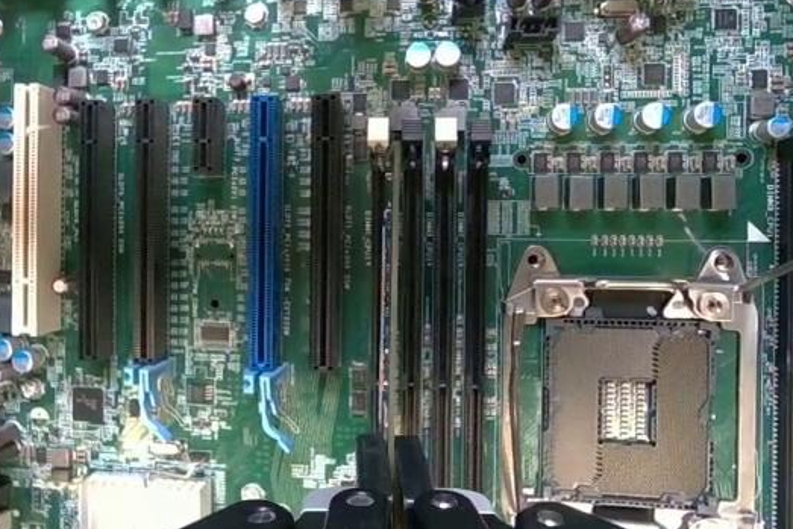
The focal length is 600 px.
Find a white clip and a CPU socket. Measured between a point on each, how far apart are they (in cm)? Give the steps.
White clip: at (378, 129), depth ≈ 18.2 cm
CPU socket: at (623, 403), depth ≈ 18.8 cm
Difference in the image plane ≈ 11.6 cm
Depth difference = 18.8 − 18.2 = 0.6 cm
Distance = √(difference in the image plane² + depth difference²) = √(11.6² + 0.6²) = 11.6 cm
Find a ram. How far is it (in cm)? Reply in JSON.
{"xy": [390, 311], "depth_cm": 19.3}
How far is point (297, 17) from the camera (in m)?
0.20
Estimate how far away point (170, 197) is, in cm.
21.0
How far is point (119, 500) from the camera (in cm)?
20.3
